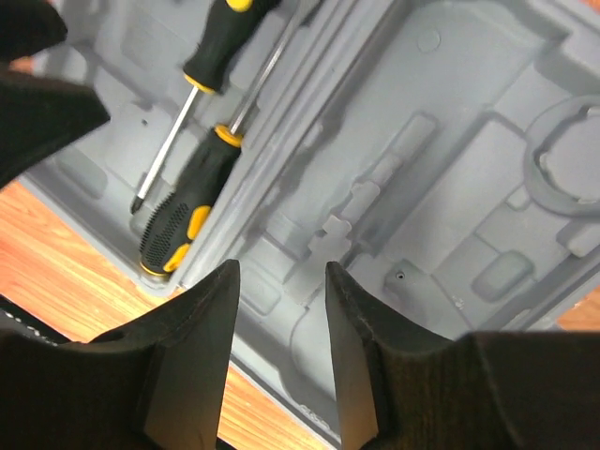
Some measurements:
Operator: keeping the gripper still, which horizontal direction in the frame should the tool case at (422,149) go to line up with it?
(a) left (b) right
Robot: (a)
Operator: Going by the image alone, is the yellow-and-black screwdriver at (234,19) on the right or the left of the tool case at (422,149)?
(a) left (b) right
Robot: (a)
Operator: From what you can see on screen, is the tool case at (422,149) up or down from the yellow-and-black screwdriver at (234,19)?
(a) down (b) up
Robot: (a)
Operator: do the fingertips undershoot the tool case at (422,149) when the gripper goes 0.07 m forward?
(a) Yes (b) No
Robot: (b)
